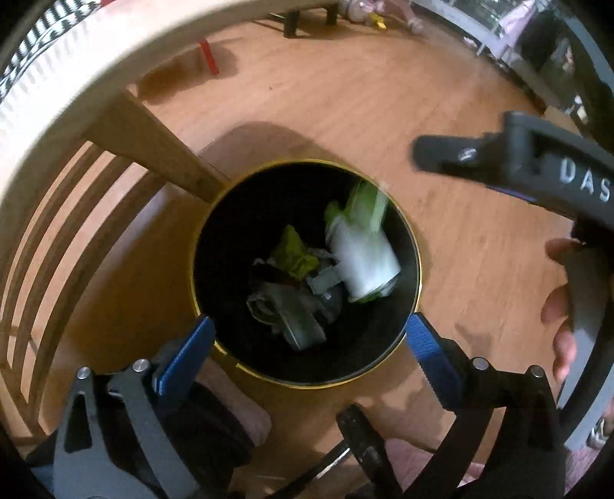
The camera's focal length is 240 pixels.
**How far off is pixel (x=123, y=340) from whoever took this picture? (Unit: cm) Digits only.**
39.7

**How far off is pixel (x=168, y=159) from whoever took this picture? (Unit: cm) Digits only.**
20.4

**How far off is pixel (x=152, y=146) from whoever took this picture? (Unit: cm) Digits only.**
17.1

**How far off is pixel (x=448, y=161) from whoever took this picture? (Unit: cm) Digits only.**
8.9

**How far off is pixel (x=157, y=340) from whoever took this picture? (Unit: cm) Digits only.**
41.4

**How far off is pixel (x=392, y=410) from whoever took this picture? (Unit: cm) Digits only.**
49.1

